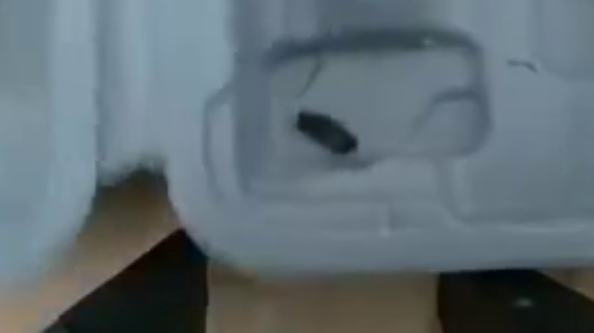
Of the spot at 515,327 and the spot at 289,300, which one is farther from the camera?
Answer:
the spot at 289,300
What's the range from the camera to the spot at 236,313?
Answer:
109 mm
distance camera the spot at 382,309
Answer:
108 mm
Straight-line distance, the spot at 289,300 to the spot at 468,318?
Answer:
28 mm
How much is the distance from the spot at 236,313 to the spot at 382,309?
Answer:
21 mm
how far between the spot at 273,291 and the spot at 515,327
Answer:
39 mm
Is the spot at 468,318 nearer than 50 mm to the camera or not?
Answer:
no
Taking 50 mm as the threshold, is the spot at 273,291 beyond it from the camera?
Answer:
yes
